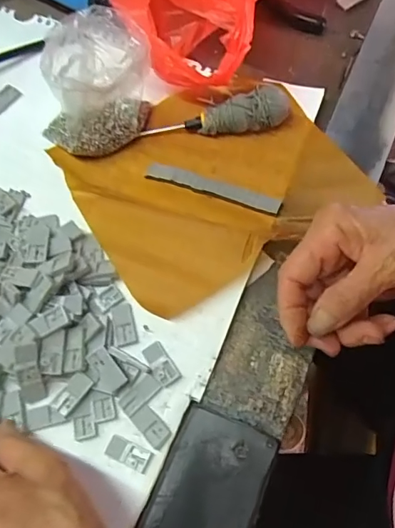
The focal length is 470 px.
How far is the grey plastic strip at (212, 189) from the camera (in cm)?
35.6
